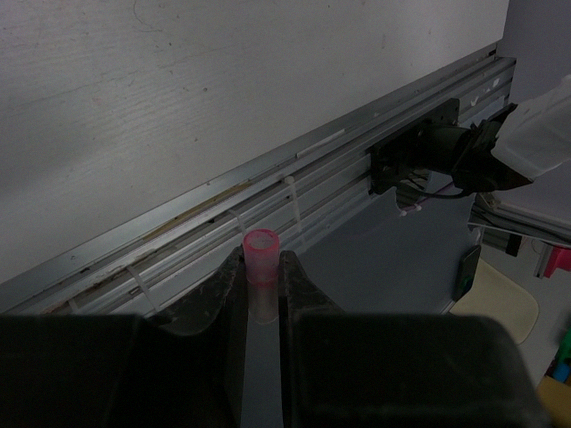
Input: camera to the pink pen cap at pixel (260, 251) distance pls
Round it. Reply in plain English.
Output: Close to 5 in.
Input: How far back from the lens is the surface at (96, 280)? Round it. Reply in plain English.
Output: It's 10 in away.
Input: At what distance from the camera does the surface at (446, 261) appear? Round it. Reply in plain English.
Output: About 29 in from the camera.
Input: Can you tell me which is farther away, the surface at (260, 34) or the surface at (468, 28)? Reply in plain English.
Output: The farther one is the surface at (468, 28).
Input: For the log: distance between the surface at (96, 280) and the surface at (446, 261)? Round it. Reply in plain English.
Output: approx 27 in
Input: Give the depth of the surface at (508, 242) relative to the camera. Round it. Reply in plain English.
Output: The depth is 38 in.
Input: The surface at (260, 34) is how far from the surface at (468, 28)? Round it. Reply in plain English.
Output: Just about 14 in.
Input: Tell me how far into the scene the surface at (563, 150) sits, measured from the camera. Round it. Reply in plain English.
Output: That's 12 in.
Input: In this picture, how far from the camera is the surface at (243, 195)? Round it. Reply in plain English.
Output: Maybe 13 in.
